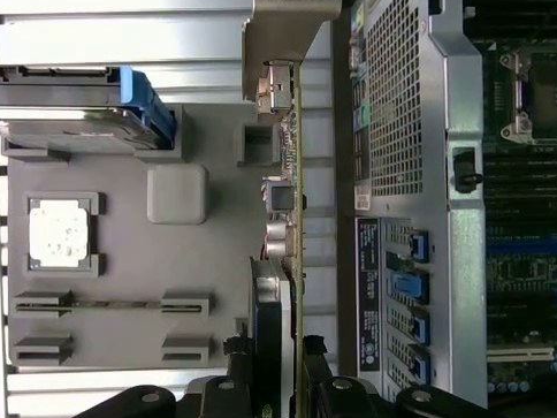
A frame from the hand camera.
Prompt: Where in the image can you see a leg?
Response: I'd need a view that shows the leg, and this one doesn't.

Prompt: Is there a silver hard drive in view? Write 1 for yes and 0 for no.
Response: 1

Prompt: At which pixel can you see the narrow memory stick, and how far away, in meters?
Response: (113, 304), 0.345m

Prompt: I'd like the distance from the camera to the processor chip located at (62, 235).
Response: Close to 0.331m.

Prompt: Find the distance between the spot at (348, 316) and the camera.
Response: Approximately 0.354m.

